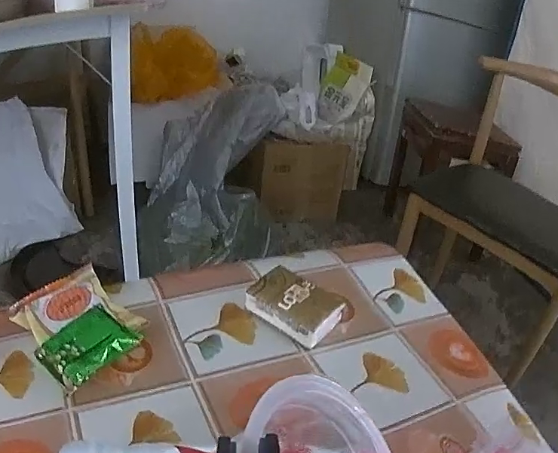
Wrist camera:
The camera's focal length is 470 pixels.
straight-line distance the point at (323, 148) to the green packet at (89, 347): 1.23 metres
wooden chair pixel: (511, 212)
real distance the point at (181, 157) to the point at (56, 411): 1.12 metres
